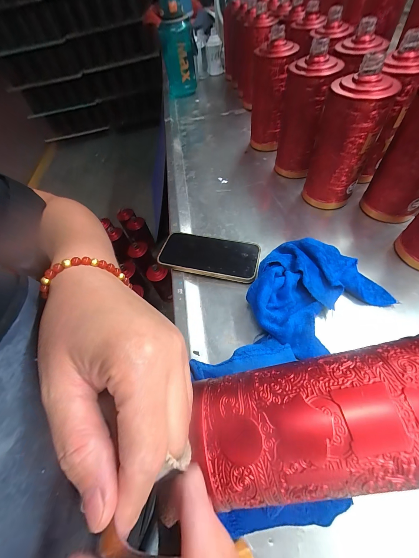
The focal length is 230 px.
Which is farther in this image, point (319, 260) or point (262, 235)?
point (262, 235)

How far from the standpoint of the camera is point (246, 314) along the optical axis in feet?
1.074

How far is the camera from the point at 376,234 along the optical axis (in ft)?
1.326

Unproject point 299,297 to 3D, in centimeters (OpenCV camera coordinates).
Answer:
(12.6, 2.6, 32.4)

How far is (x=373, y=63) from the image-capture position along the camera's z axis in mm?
307

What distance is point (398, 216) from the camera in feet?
1.301

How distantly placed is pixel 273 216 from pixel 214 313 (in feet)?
0.763

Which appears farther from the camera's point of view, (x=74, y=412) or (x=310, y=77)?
(x=310, y=77)

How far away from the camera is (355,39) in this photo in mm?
443

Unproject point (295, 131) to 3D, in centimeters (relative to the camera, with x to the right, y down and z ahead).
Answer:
(16.5, -28.3, 44.6)

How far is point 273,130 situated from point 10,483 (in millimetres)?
670

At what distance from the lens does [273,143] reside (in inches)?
22.41

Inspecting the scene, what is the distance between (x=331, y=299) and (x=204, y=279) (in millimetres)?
184

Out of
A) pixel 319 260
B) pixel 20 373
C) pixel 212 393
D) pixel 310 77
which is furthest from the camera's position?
pixel 310 77

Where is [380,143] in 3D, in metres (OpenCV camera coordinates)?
(0.304, -0.242, 0.413)

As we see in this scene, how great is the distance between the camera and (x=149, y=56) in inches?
56.53

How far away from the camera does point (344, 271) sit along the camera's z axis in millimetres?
322

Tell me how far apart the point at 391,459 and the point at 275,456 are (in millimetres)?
61

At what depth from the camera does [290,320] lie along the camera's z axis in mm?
281

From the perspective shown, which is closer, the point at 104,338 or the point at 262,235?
the point at 104,338

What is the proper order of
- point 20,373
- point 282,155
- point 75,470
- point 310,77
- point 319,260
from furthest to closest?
point 282,155 → point 310,77 → point 319,260 → point 20,373 → point 75,470

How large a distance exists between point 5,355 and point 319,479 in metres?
0.195

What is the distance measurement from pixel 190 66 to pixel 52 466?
3.563 feet
